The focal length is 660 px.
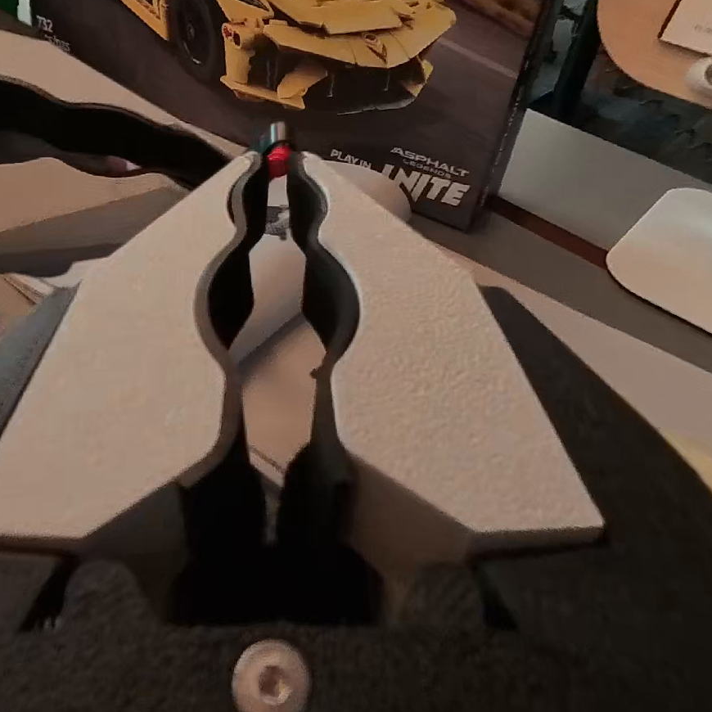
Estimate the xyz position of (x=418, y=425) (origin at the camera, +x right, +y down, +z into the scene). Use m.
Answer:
(0.006, 0.007, 0.079)

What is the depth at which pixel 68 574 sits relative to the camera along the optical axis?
6.4 centimetres

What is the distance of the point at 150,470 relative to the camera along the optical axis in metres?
0.071

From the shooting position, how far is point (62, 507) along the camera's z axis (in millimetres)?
67

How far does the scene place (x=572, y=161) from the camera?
511 mm

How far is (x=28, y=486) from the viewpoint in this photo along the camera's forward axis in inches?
2.70

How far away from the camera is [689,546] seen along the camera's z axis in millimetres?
71

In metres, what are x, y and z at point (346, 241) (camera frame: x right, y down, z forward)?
(-0.002, -0.019, 0.104)

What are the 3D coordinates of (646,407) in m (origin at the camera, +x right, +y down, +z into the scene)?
(0.133, 0.018, 0.337)

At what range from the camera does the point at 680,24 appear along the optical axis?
312mm

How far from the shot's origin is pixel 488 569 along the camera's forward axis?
0.224 feet

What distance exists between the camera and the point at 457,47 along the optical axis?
0.346 metres
